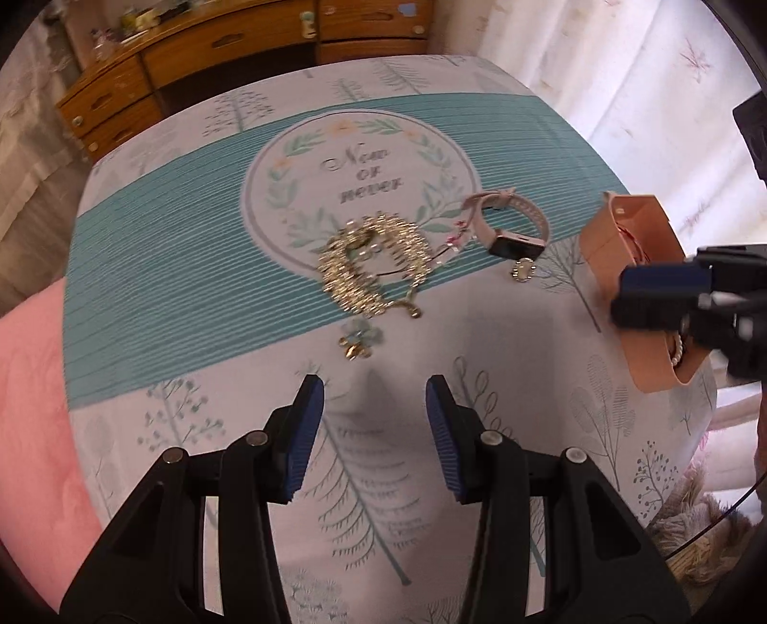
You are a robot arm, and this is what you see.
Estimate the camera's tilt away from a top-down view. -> about 19 deg
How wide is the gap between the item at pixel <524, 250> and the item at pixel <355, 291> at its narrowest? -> about 0.04 m
